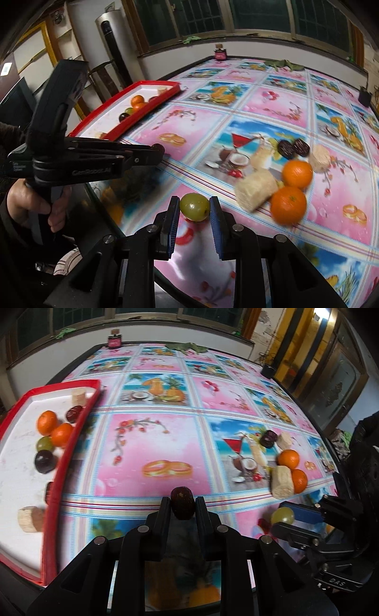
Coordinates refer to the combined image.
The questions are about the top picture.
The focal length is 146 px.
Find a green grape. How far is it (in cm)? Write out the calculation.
Location: (194, 206)
Opposite edges: (194, 192), (194, 222)
Span in pixels = 222 - 192 = 30 px
Physical span ≈ 2.5 cm
Distance from the camera = focal length * physical span / span in pixels = 146 * 2.5 / 30 = 12.2 cm
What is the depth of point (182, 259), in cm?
11.3
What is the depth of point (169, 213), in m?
0.09
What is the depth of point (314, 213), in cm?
10.8
